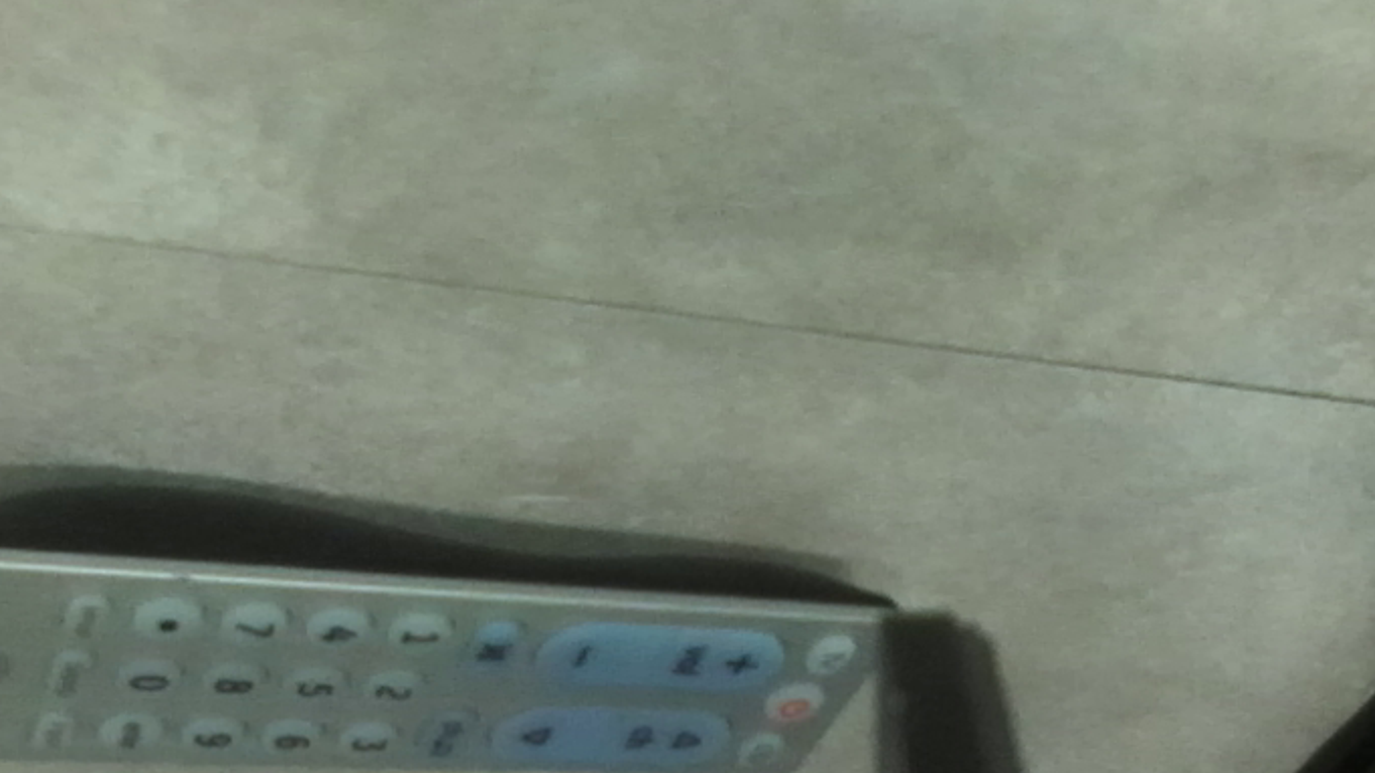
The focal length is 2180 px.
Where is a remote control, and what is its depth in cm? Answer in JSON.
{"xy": [164, 622], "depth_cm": 30.5}
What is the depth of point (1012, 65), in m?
0.280
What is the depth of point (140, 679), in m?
0.314
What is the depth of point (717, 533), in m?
0.352
